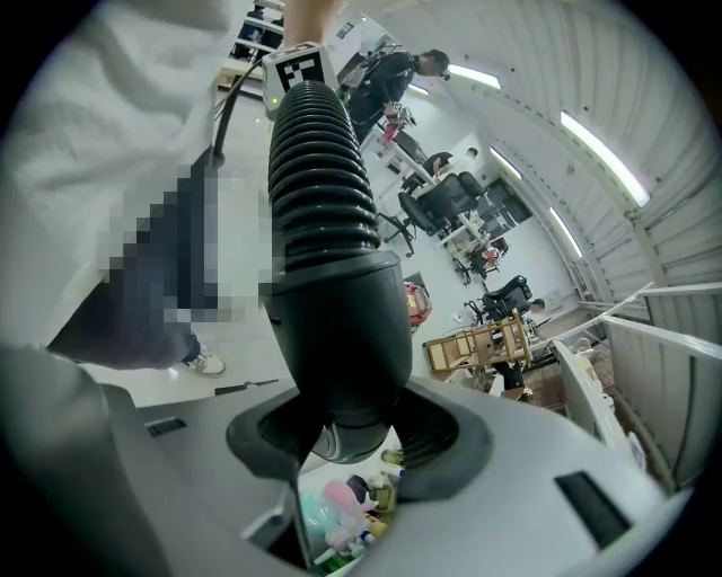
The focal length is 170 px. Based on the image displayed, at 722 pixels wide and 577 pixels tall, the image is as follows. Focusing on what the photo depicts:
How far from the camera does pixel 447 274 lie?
2.806 metres

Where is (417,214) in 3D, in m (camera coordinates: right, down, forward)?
(0.615, -0.810, 1.619)

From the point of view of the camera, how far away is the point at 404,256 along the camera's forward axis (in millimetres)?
1994

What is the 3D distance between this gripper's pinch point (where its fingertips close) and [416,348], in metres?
1.423

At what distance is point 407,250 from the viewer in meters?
2.139

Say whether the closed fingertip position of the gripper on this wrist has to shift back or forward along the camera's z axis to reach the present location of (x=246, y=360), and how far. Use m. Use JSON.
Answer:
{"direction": "forward", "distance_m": 0.524}

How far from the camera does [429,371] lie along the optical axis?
133.9 cm

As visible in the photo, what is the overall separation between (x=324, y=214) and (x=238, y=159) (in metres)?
1.781

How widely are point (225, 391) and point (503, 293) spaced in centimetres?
353.0

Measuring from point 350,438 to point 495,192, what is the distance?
7.051m

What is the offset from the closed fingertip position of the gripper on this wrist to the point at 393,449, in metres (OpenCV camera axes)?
(0.171, 0.689, 0.522)

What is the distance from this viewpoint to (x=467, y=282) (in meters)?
3.459

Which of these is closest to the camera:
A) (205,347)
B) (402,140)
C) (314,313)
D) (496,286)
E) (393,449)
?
(314,313)

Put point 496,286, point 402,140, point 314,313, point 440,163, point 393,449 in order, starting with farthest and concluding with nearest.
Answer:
point 496,286 → point 440,163 → point 402,140 → point 393,449 → point 314,313

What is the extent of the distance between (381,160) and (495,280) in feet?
16.369

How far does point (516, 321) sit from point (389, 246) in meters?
1.411

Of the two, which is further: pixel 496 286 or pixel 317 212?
pixel 496 286

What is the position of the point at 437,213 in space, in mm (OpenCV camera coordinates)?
(928, -937, 1798)

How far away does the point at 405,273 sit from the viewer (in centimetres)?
181.8

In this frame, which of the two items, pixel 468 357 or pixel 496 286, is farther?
pixel 496 286

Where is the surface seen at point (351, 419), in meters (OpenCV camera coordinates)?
(-0.004, 0.070, 0.081)

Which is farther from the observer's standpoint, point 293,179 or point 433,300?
point 433,300

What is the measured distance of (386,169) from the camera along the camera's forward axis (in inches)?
152.60

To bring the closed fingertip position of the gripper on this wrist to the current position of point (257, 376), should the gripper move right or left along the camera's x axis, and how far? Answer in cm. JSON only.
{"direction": "left", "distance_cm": 42.7}

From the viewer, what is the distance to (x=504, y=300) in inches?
90.09

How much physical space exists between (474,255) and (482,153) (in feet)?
10.946

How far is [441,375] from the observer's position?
4.470 feet
